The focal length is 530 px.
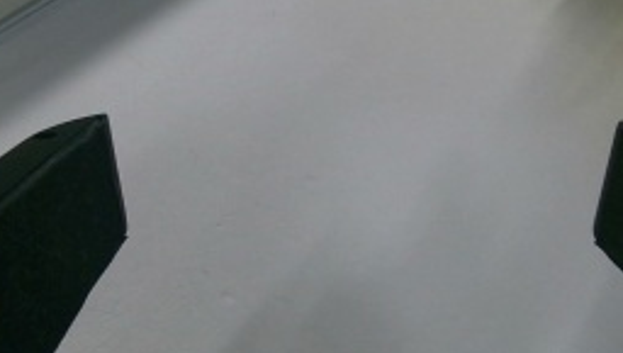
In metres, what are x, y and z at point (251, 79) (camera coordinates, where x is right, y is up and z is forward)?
(-0.021, 0.035, 0.186)

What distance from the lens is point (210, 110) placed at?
0.590 feet

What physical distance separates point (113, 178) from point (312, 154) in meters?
0.080

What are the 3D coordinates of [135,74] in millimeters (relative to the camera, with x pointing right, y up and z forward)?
(-64, 37, 191)

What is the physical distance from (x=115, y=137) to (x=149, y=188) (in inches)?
0.98

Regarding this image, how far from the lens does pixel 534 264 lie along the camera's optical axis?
14.5 centimetres

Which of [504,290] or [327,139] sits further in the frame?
[327,139]

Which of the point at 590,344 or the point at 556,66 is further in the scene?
the point at 556,66

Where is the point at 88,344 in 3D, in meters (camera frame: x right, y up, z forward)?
(-0.058, -0.044, 0.141)

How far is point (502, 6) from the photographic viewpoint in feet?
0.649

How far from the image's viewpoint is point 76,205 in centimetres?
8.6

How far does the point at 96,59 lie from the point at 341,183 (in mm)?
106

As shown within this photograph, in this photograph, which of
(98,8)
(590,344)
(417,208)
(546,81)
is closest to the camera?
(590,344)

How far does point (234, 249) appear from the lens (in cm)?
15.3

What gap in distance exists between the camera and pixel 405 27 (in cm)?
19.4

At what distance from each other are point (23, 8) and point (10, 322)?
17.5 centimetres

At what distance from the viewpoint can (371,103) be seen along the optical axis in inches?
6.98

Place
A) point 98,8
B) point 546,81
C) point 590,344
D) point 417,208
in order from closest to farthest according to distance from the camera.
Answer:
1. point 590,344
2. point 417,208
3. point 546,81
4. point 98,8

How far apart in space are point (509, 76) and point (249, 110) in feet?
0.296

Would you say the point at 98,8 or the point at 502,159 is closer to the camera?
the point at 502,159

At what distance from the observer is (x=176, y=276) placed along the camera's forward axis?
0.491 ft

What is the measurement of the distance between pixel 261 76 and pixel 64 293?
4.63 inches

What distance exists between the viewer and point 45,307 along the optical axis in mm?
78
